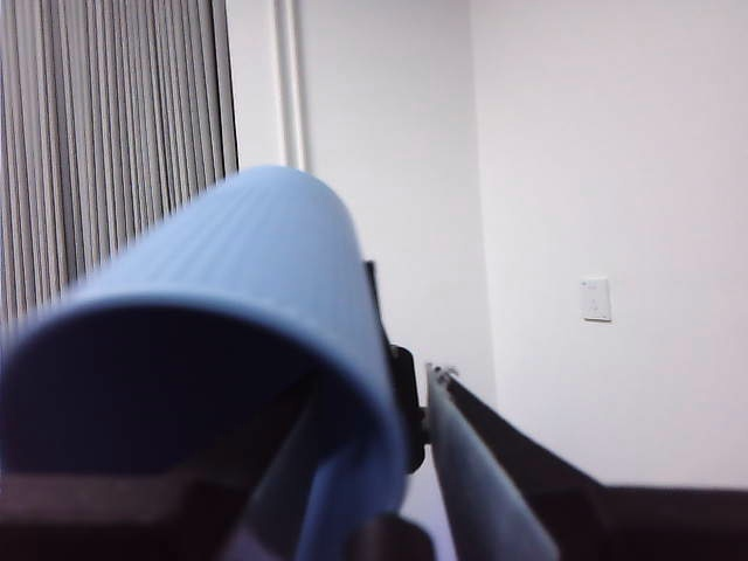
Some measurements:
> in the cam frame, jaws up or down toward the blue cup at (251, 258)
Up.
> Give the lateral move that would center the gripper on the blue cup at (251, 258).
Left by 2.9cm.
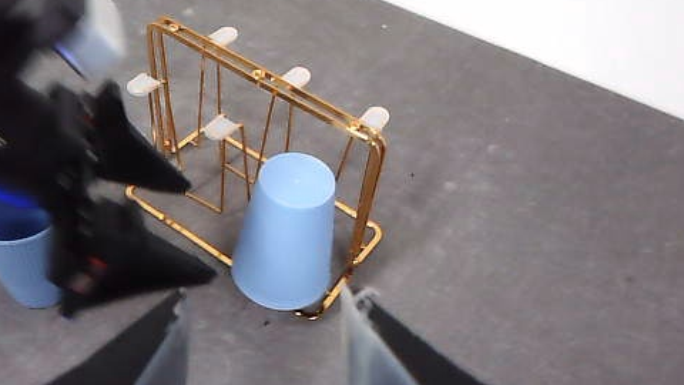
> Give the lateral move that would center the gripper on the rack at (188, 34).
Left by 7.2cm.
